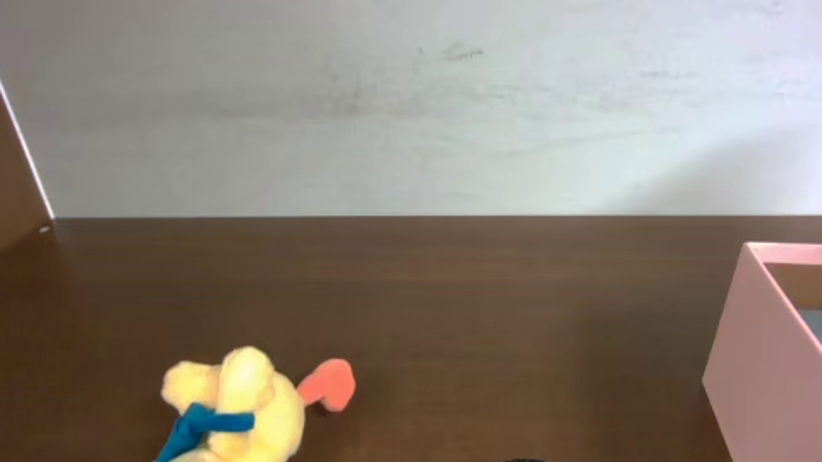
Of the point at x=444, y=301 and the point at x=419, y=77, the point at x=444, y=301 is lower.
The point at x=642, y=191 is 28 millimetres above the tabletop.
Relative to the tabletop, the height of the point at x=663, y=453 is 0 millimetres.
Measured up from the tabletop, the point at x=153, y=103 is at 135 millimetres.
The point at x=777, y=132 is 88 millimetres above the tabletop.
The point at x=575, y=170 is 51 millimetres above the tabletop.
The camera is 248 millimetres above the tabletop.
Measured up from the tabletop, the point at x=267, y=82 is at 151 millimetres.
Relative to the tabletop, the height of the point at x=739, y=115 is 105 millimetres.
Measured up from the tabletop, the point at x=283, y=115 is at 117 millimetres.
